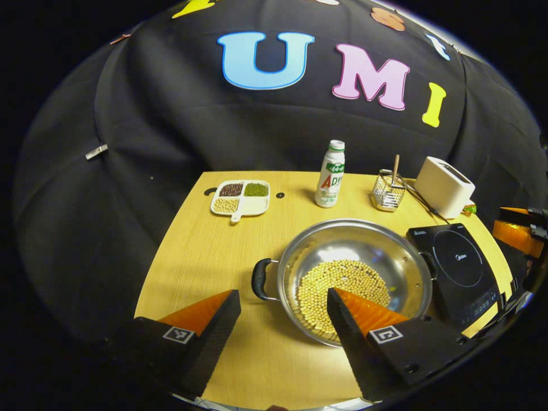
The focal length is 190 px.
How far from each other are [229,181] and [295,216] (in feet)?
0.851

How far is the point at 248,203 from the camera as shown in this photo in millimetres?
496

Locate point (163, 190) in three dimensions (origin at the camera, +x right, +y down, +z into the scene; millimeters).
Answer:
(-479, -74, 688)

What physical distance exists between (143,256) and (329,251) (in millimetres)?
741

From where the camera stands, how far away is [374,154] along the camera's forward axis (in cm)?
69.7

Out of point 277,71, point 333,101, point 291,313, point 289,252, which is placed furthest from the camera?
point 333,101

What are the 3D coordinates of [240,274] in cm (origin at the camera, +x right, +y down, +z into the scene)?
(-6.7, 15.4, 33.5)

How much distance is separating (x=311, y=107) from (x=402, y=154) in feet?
1.691

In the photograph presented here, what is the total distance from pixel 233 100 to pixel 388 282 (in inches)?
29.09

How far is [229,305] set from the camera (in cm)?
11.2

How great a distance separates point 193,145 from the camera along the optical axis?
1.968ft

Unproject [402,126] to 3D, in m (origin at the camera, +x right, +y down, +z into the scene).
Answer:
(0.572, -0.410, 0.597)

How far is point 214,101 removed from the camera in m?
0.514

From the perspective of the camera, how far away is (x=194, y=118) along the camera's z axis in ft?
1.756

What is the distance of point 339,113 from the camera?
1.891 feet

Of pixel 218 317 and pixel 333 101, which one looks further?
pixel 333 101

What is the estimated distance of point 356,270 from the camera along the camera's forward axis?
331 mm

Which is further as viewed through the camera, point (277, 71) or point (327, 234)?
point (277, 71)

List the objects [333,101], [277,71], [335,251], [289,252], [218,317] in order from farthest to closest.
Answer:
1. [333,101]
2. [277,71]
3. [335,251]
4. [289,252]
5. [218,317]

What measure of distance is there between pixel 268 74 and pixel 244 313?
74.6 centimetres

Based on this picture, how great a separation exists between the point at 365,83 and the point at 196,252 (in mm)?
839

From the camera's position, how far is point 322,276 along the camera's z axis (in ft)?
1.077

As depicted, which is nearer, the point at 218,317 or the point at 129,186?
the point at 218,317
